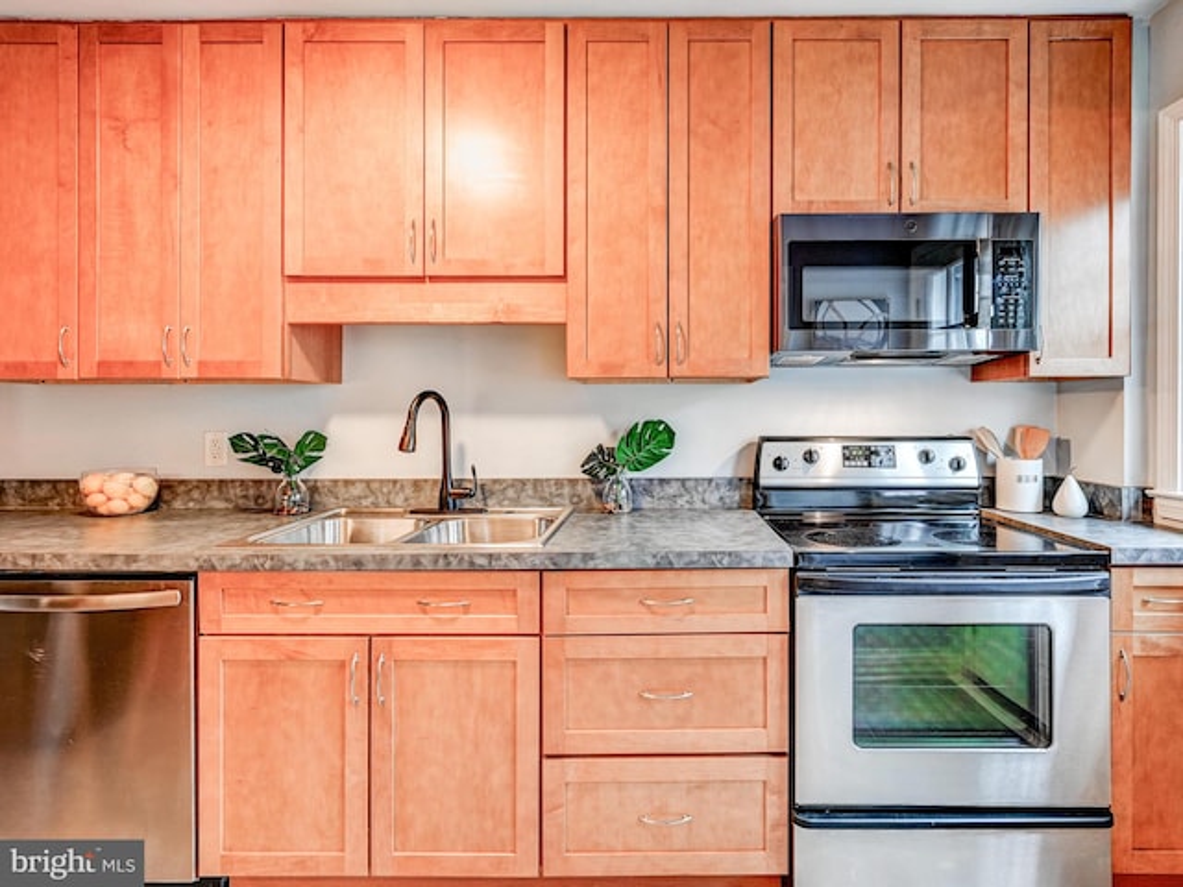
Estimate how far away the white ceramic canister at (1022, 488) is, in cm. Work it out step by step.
Edges: (1018, 458), (1018, 513)
Real size ≈ 16.4 cm
Apparent size = 513 - 458 = 55 px
Focal length ≈ 780 px
Depth = focal length * real size / apparent size = 780 * 16.4 / 55 = 232.6 cm
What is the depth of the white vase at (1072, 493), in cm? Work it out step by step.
Edges: (1069, 473), (1069, 518)
Real size ≈ 12.6 cm
Apparent size = 518 - 473 = 45 px
Depth = focal length * real size / apparent size = 780 * 12.6 / 45 = 218.4 cm
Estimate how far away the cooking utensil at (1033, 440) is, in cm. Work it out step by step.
Edges: (1009, 441), (1050, 441)
Real size ≈ 12.2 cm
Apparent size = 1050 - 1009 = 41 px
Depth = focal length * real size / apparent size = 780 * 12.2 / 41 = 232.1 cm
